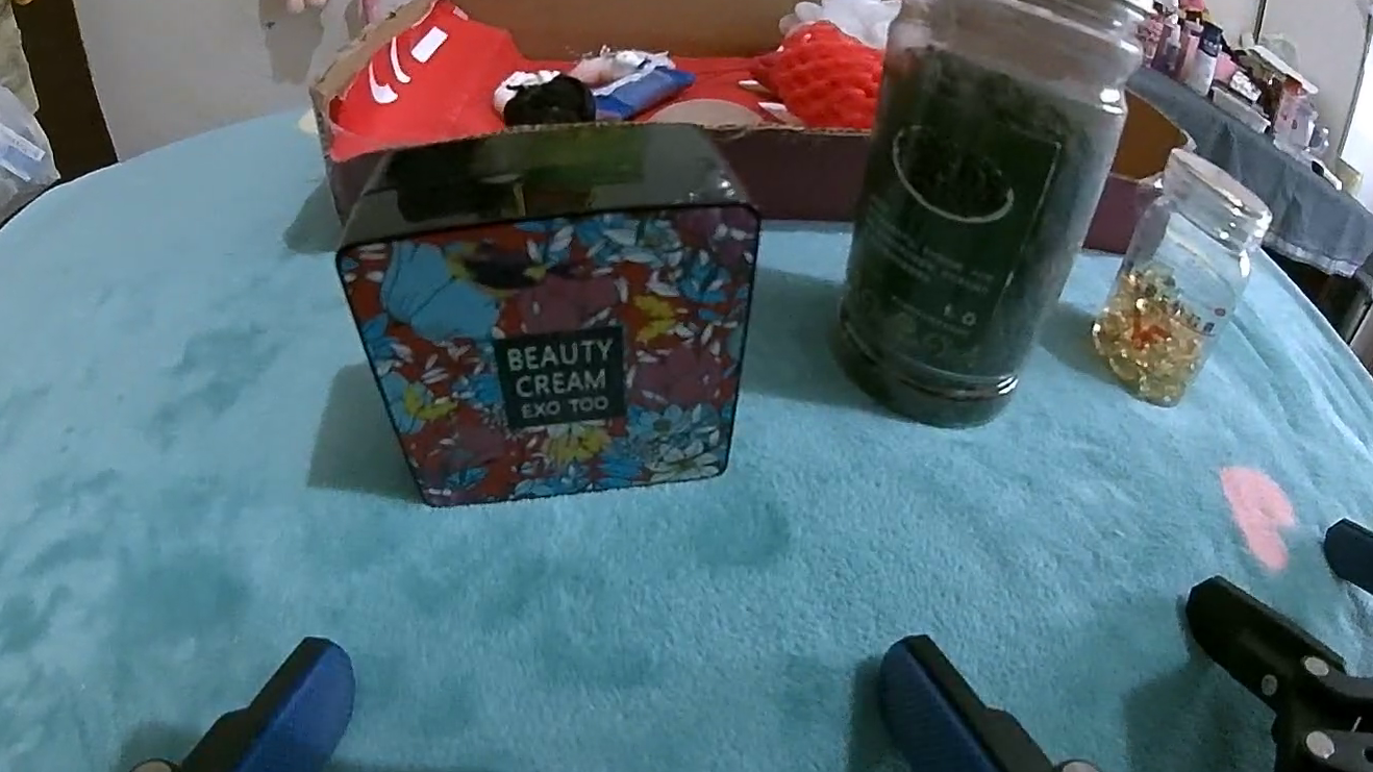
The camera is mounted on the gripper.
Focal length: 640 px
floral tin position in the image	(551, 321)
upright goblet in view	Nope.
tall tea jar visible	Yep.
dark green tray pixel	No dark green tray in view.
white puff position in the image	(843, 14)
